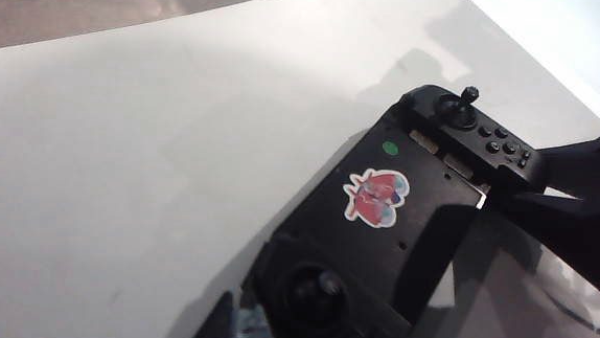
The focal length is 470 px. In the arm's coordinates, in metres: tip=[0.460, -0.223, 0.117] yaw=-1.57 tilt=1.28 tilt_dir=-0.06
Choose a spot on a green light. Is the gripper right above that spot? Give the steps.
Green light: at (389, 145)
Where the gripper would land: below the picture
Offset right in the picture ≈ 0.108 m
Offset up in the picture ≈ 0.171 m
Picture right, in the arm's axes = (cos(yaw), sin(yaw)) = (cos(-1.57), sin(-1.57)) = (0.001, -1.000)
Picture up, in the arm's axes = (-sin(yaw), cos(yaw)) = (1.000, 0.001)
Move = offset right · picture right + offset up · picture up = 0.108 · (0.001, -1.000) + 0.171 · (1.000, 0.001) = (0.171, -0.108) m
New position = tip + move = (0.460, -0.223) + (0.171, -0.108) = (0.631, -0.331) m
Length of the move = √(0.171² + (-0.108)²) = 0.202 m
Lined up (within 0.02 m)? 0.202 ≥ 0.02, so no
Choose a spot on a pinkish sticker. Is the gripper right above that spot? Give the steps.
Pinkish sticker: at (376, 192)
Where the gripper would land: below the picture
Offset right in the picture ≈ 0.095 m
Offset up in the picture ≈ 0.133 m
Picture right, in the arm's axes = (cos(yaw), sin(yaw)) = (cos(-1.57), sin(-1.57)) = (0.001, -1.000)
Picture up, in the arm's axes = (-sin(yaw), cos(yaw)) = (1.000, 0.001)
Move = offset right · picture right + offset up · picture up = 0.095 · (0.001, -1.000) + 0.133 · (1.000, 0.001) = (0.133, -0.095) m
New position = tip + move = (0.460, -0.223) + (0.133, -0.095) = (0.593, -0.318) m
Length of the move = √(0.133² + (-0.095)²) = 0.163 m
Lined up (within 0.02 m)? 0.163 ≥ 0.02, so no
